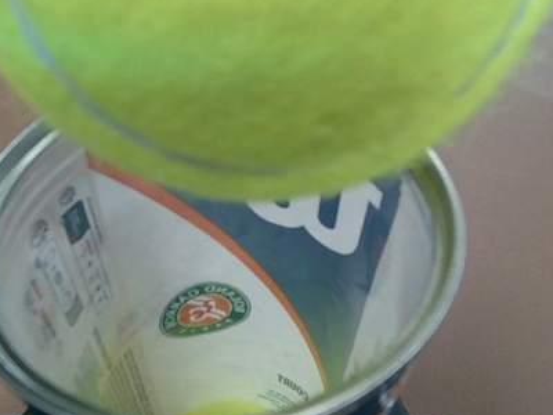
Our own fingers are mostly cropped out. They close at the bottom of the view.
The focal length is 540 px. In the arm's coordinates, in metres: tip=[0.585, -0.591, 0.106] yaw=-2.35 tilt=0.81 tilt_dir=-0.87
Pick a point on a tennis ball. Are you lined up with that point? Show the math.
Tennis ball: pixel (244, 28)
Spot straight below the gripper: (225, 399)
Offset right in the picture ≈ -0.001 m
Offset up in the picture ≈ 0.004 m
Picture right, in the arm's axes = (cos(yaw), sin(yaw)) = (cos(-2.35), sin(-2.35)) = (-0.703, -0.711)
Picture up, in the arm's axes = (-sin(yaw), cos(yaw)) = (0.711, -0.703)
Move = offset right × picture right + offset up × picture up = -0.001 × (-0.703, -0.711) + 0.004 × (0.711, -0.703) = (0.004, -0.002) m
Target = tip + move = (0.585, -0.591) + (0.004, -0.002) = (0.589, -0.593) m
Distance to move = √(0.004² + (-0.002)²) = 0.004 m
Lined up (within 0.02 m)? 0.004 < 0.02, so yes
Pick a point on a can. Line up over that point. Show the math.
Can: pixel (213, 350)
Spot straight below the gripper: (225, 399)
Offset right in the picture ≈ -0.004 m
Offset up in the picture ≈ 0.027 m
Picture right, in the arm's axes = (cos(yaw), sin(yaw)) = (cos(-2.35), sin(-2.35)) = (-0.703, -0.711)
Picture up, in the arm's axes = (-sin(yaw), cos(yaw)) = (0.711, -0.703)
Move = offset right × picture right + offset up × picture up = -0.004 × (-0.703, -0.711) + 0.027 × (0.711, -0.703) = (0.022, -0.016) m
Target = tip + move = (0.585, -0.591) + (0.022, -0.016) = (0.607, -0.607) m
Distance to move = √(0.022² + (-0.016)²) = 0.027 m
Lined up before moving (within 0.02 m)? 0.027 ≥ 0.02, so no
